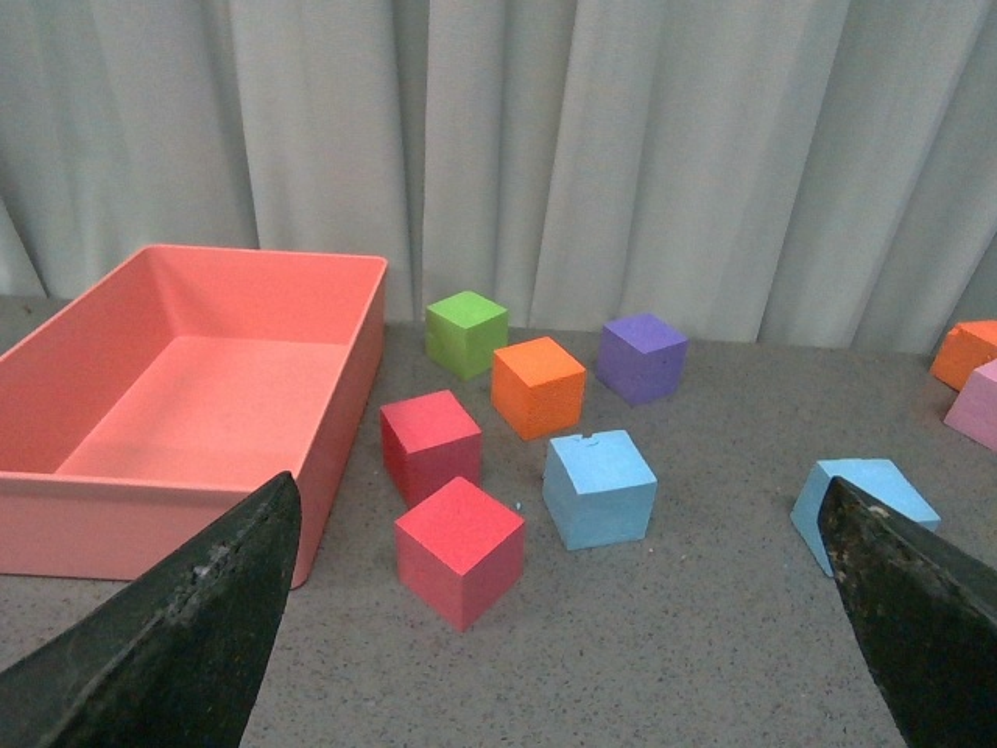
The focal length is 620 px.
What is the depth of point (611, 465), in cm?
43.9
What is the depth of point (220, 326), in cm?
65.5
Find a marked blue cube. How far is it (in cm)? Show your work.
Pixel: (600, 486)
Opposite edges: (592, 435), (608, 545)
Apparent size = √((608 − 592)² + (545 − 435)²) = 111 px
Physical size ≈ 8.0 cm
Distance = focal length × physical size ÷ apparent size = 620 × 8.0 ÷ 111 = 44.7 cm
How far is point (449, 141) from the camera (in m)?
0.594
